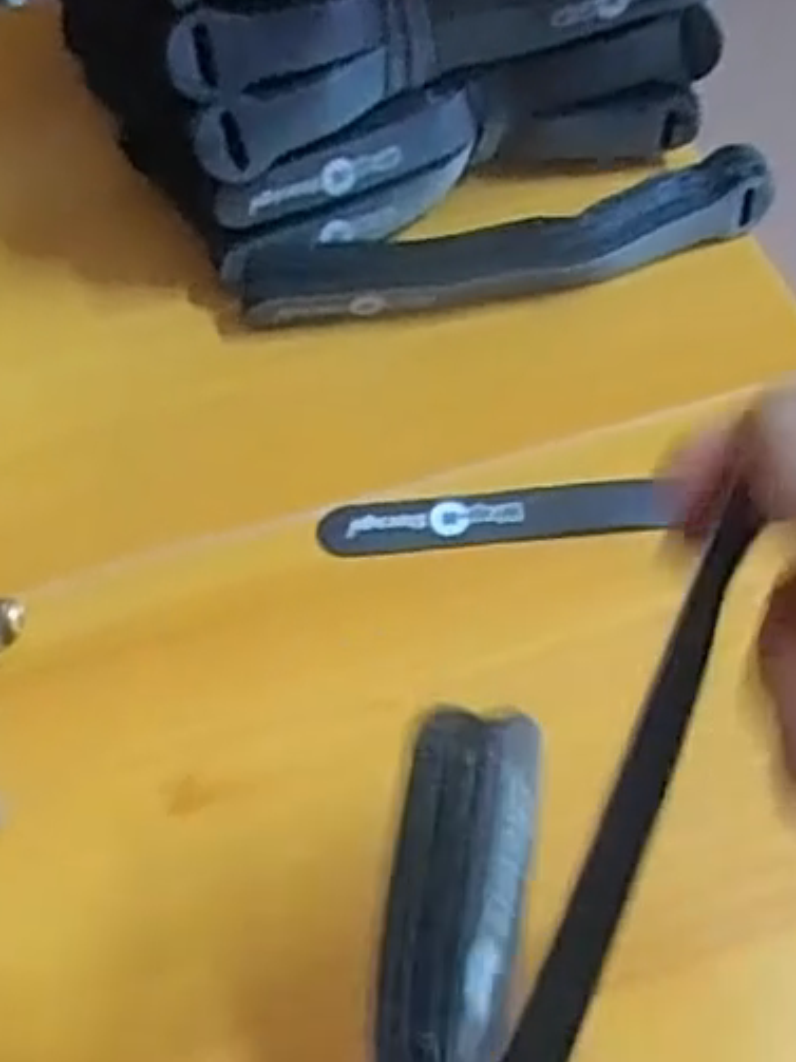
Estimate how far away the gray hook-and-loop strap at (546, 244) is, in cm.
49.2
